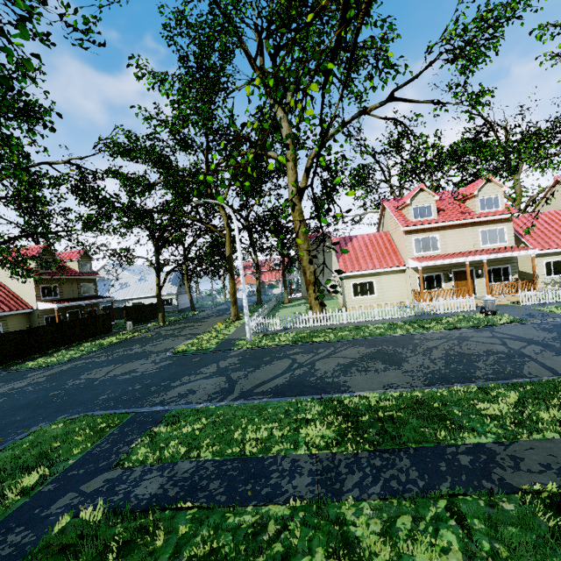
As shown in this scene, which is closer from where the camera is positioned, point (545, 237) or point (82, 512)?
point (82, 512)

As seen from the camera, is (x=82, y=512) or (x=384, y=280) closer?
(x=82, y=512)

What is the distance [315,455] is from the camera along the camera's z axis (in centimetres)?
568

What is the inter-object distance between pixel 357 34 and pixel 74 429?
1113 cm

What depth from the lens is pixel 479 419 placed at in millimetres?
6207

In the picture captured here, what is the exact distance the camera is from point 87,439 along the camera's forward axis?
7457 millimetres

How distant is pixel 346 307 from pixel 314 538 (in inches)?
813

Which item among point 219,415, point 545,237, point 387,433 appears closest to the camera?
point 387,433

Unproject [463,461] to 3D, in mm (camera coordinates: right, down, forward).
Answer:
(3283, 3252, 5039)

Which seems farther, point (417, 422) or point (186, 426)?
point (186, 426)

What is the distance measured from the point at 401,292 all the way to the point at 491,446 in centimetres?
1895

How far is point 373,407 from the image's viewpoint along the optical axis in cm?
742

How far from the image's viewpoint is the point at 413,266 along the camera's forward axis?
2147cm

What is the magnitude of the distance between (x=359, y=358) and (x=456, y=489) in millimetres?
7600

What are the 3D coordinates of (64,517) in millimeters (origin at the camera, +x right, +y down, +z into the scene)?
(-3761, 4128, 4883)

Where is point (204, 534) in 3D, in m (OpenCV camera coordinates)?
(-1.13, 3.77, 4.17)

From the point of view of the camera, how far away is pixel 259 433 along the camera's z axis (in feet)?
22.3

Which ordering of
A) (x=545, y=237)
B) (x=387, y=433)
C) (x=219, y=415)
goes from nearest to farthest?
1. (x=387, y=433)
2. (x=219, y=415)
3. (x=545, y=237)

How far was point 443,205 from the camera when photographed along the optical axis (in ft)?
76.7

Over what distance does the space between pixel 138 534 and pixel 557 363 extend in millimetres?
12157

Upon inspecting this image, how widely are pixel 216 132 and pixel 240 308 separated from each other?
79.4 ft

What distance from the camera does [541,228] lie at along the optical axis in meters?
23.4

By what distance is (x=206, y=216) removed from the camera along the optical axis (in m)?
34.4
